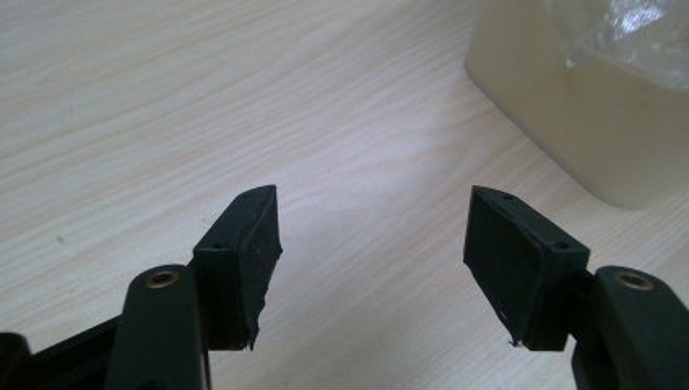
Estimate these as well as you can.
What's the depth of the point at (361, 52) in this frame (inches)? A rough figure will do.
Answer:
About 9 in
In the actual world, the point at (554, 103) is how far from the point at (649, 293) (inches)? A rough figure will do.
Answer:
About 6 in
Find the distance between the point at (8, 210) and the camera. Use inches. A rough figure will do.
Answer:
About 7 in
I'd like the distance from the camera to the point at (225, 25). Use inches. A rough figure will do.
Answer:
About 10 in
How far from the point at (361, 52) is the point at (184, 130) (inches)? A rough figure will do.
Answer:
About 5 in
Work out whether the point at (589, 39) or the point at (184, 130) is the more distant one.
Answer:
The point at (184, 130)
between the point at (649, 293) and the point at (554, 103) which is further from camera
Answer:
The point at (554, 103)
